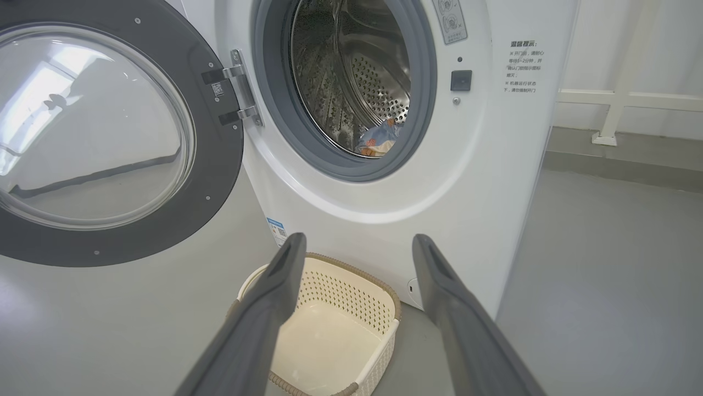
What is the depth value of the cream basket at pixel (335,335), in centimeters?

The depth is 59.2cm.

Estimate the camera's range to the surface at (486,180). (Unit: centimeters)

33.7cm or so.

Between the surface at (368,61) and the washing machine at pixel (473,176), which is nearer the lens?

The nearer one is the washing machine at pixel (473,176).

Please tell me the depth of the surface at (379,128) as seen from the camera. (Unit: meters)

Estimated at 0.568m.

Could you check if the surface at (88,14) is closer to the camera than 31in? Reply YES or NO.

YES.

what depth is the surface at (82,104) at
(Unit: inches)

Looks like 14.7in.

